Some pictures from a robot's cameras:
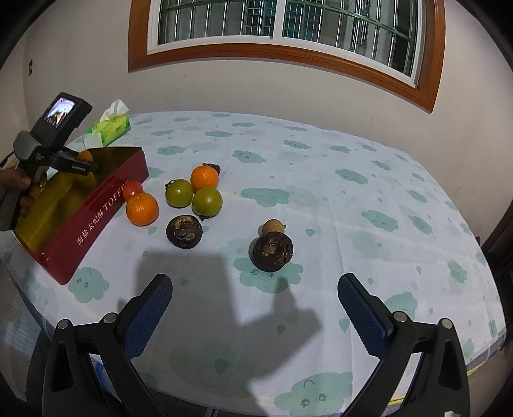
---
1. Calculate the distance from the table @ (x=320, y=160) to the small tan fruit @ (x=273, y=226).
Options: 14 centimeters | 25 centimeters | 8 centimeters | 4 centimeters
25 centimeters
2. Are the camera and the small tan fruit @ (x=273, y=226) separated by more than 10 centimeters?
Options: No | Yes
Yes
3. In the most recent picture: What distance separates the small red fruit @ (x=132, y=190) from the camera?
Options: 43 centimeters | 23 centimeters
23 centimeters
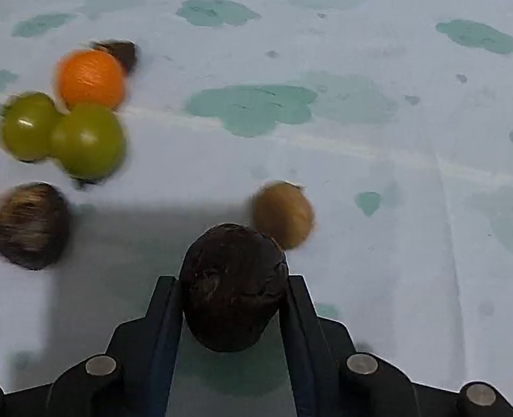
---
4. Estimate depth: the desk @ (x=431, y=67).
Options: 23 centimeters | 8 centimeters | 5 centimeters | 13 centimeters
23 centimeters
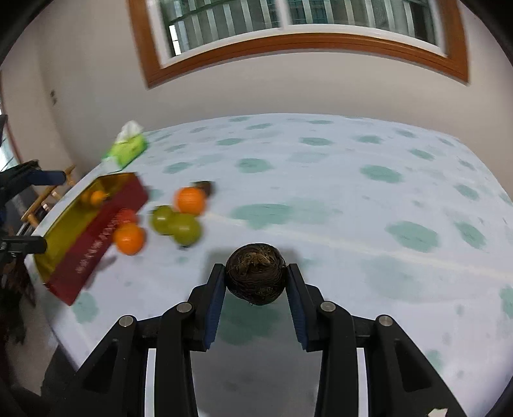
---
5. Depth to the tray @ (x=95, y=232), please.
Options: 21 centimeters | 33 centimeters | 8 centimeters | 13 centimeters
21 centimeters
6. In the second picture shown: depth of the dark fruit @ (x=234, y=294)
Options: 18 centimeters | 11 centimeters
11 centimeters
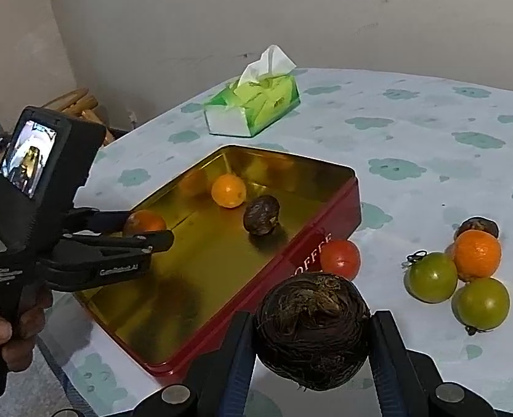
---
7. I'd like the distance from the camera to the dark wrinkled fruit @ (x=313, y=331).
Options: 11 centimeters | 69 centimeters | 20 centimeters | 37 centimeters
11 centimeters
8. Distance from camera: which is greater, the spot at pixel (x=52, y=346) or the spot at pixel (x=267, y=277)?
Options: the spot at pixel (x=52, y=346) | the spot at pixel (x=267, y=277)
the spot at pixel (x=52, y=346)
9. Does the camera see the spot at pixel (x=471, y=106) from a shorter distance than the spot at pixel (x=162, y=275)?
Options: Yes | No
No
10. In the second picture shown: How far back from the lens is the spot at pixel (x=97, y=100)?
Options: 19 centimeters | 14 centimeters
19 centimeters
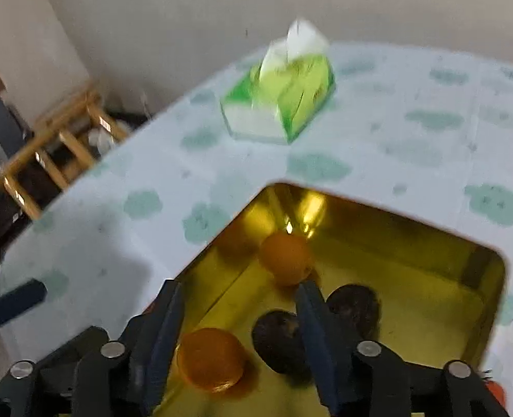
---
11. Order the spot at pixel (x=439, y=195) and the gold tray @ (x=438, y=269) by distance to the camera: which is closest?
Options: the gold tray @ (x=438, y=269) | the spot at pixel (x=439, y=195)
the gold tray @ (x=438, y=269)
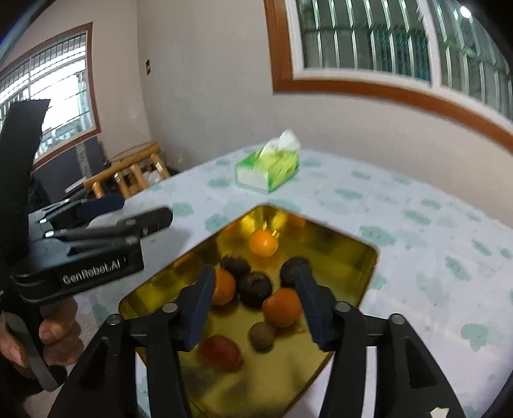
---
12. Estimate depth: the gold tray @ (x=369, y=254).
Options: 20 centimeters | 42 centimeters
20 centimeters
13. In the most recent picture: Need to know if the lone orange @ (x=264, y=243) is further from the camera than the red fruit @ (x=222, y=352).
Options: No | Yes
Yes
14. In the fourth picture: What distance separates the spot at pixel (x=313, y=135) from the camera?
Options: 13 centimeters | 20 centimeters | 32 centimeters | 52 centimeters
52 centimeters
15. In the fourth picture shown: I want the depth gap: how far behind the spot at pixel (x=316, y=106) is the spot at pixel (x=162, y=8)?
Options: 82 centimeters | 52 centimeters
82 centimeters
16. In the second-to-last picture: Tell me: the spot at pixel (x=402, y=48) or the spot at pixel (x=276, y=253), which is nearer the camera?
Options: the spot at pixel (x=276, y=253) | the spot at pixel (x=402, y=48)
the spot at pixel (x=276, y=253)
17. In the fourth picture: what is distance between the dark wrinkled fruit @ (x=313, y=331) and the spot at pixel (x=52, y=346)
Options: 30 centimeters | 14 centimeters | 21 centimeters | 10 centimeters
30 centimeters
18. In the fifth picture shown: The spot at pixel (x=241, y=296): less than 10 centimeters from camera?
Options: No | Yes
No
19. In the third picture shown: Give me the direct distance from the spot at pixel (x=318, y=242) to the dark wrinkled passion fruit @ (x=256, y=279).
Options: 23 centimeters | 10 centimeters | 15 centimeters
10 centimeters
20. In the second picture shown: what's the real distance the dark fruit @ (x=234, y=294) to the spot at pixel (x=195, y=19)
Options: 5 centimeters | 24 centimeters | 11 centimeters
24 centimeters
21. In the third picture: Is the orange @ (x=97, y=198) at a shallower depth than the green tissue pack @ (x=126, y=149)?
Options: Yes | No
Yes
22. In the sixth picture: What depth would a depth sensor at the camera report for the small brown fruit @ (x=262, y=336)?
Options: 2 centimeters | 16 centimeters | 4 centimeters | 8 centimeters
16 centimeters
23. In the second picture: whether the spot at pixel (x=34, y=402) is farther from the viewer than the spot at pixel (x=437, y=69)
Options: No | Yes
No
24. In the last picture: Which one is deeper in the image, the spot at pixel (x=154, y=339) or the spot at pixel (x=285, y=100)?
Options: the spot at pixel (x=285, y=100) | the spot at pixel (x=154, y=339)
the spot at pixel (x=285, y=100)
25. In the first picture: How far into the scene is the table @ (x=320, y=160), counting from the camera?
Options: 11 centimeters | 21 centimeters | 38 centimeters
38 centimeters
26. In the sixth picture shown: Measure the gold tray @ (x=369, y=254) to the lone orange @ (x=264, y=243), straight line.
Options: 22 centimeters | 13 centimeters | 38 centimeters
13 centimeters
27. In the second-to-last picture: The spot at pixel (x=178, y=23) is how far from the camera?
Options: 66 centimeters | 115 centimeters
115 centimeters
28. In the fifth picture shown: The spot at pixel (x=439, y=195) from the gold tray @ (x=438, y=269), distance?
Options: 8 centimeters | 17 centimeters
8 centimeters
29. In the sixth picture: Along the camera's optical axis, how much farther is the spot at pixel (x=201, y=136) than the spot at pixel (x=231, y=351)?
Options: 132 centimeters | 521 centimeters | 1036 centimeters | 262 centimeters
132 centimeters
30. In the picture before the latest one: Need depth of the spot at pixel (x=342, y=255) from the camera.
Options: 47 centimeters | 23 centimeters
23 centimeters
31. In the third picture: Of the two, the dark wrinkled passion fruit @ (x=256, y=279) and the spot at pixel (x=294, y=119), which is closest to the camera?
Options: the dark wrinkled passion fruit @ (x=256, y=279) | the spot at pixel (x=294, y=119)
the dark wrinkled passion fruit @ (x=256, y=279)
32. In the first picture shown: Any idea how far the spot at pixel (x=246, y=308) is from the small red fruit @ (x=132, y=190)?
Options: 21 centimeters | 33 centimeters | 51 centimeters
21 centimeters
